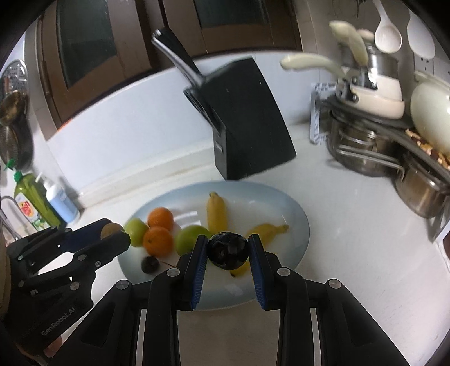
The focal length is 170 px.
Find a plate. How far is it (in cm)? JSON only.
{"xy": [252, 203], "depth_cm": 29.0}
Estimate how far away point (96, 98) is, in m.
0.288
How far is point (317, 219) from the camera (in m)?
0.247
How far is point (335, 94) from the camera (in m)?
0.292
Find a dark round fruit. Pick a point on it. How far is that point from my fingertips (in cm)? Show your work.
Where the fingertips would meet: pixel (228, 242), depth ≈ 12.9 cm
Dark round fruit: pixel (227, 249), depth ≈ 10.7 cm
Ahead = object depth - fingertip depth = 10.7 - 12.9 = -2.2 cm
Right of the fingertips ≈ -0.1 cm
Down from the fingertips ≈ -0.1 cm
Distance = √(ahead² + right² + down²) = √((-2.2)² + (-0.1)² + (-0.1)²) = 2.2 cm
